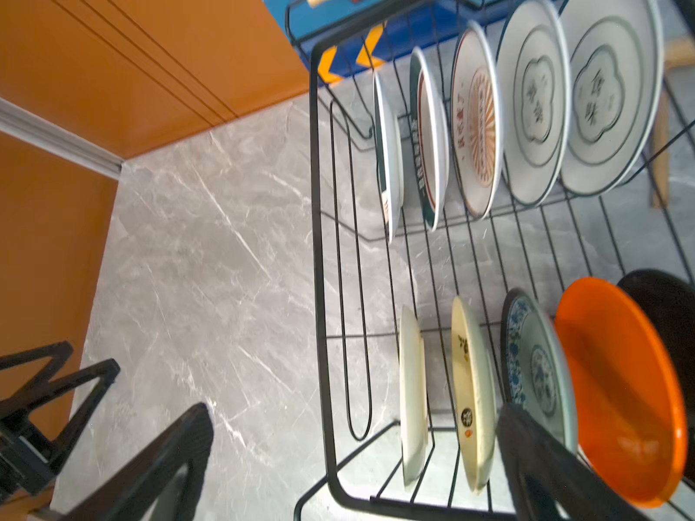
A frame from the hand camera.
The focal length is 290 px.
Q: What depth does the camera see the point at (71, 261) at? I need it in inches.
A: 27.9
Q: Based on this photo, what's the distance between the point at (71, 261) and the point at (303, 132)? I need it in inches.
A: 24.9
Q: How big is the depth gap between the point at (96, 80) and the point at (278, 38)? I need it in inches.
A: 3.3
Q: what is distance of the point at (245, 482) to the camera
I need it in inches.
A: 17.0
Q: Guess how far the point at (102, 286) is from the lens. I need it in inches.
A: 26.9
Q: In this image, is the point at (515, 139) over 8 inches away from the camera?
A: Yes
Q: the camera and the point at (303, 132) more than 42 inches apart?
A: No
Q: Based on this photo, what's the distance between the point at (278, 38) and the point at (515, 139)? I need it in inches.
A: 15.8
